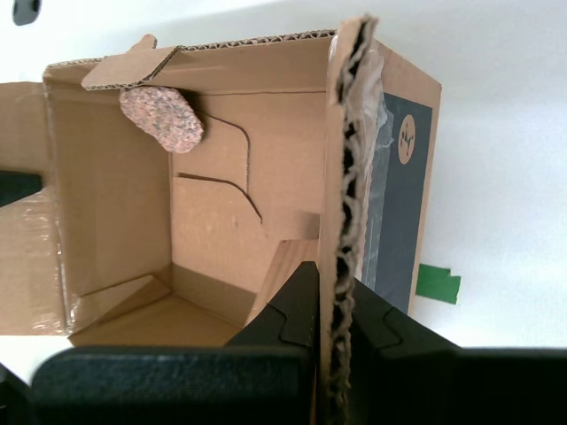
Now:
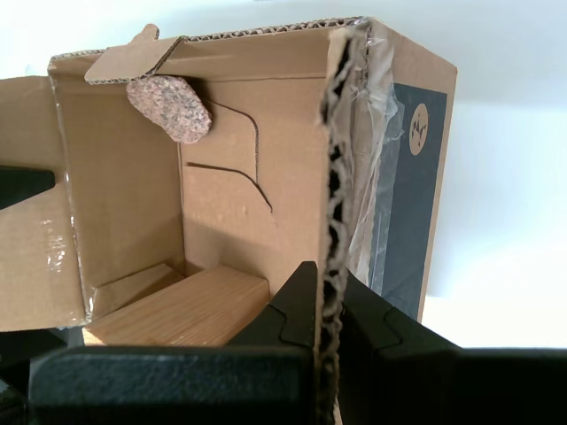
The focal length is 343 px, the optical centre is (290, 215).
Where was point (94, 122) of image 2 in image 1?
[86, 130]
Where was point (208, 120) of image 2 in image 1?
[201, 130]
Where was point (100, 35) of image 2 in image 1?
[98, 49]
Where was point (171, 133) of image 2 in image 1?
[163, 142]
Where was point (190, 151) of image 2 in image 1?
[182, 162]
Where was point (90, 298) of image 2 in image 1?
[72, 308]
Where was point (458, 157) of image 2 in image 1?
[444, 168]
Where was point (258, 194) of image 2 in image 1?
[248, 205]
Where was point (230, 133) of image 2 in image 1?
[222, 144]
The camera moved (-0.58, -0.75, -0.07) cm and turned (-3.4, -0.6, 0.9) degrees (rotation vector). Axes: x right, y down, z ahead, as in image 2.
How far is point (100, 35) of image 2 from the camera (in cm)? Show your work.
Same point in image 1: (98, 49)
Lens distortion: small
Corrected for the turn = (98, 49) rotated by (3.4, 0.6, -0.9) degrees = (94, 27)
Shift in y = 27 - 35 = -8 px, too small to triangulate
Estimated depth ≈ 33.6 cm
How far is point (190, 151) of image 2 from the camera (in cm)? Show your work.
Same point in image 1: (182, 162)
Lens distortion: small
Corrected for the turn = (182, 162) rotated by (3.4, 0.6, -0.9) degrees = (184, 143)
Shift in y = 143 - 151 = -8 px, too small to triangulate
Estimated depth ≈ 30.6 cm
